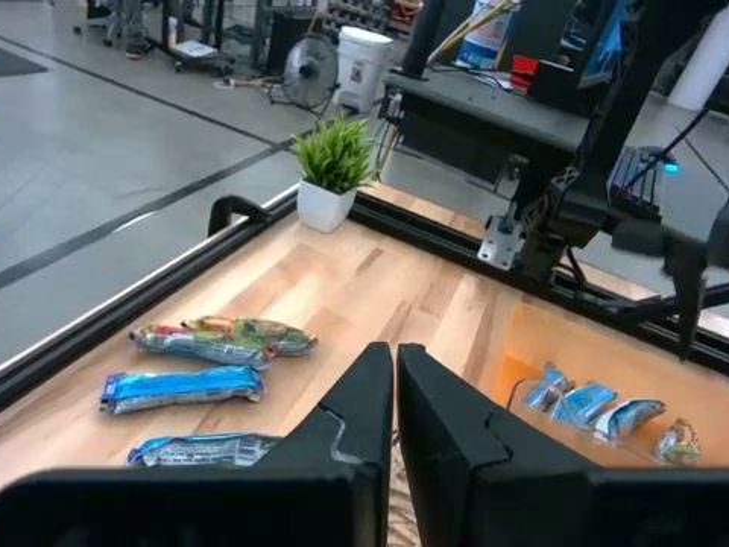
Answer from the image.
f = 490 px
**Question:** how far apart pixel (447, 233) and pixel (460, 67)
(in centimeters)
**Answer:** 66 centimeters

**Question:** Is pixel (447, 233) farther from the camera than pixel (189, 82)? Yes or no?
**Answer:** No

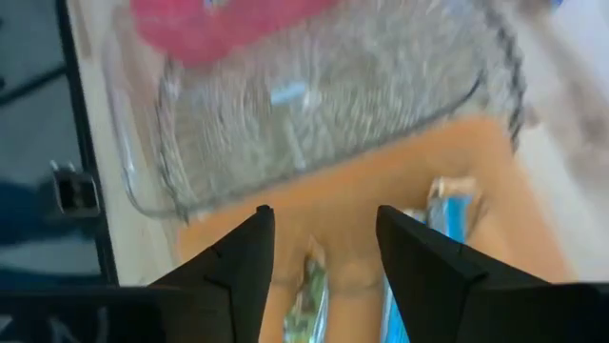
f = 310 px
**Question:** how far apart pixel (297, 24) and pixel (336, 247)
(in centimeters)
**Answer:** 23 centimeters

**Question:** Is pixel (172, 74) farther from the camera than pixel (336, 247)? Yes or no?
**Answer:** Yes

